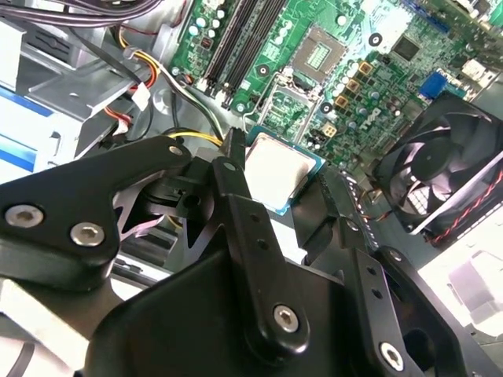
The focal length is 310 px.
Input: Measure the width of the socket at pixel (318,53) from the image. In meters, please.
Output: It measures about 0.04m.
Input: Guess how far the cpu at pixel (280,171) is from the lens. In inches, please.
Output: 6in, roughly.
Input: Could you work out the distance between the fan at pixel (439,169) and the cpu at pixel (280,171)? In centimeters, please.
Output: It's about 15cm.
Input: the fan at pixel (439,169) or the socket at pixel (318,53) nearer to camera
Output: The closer one is the fan.
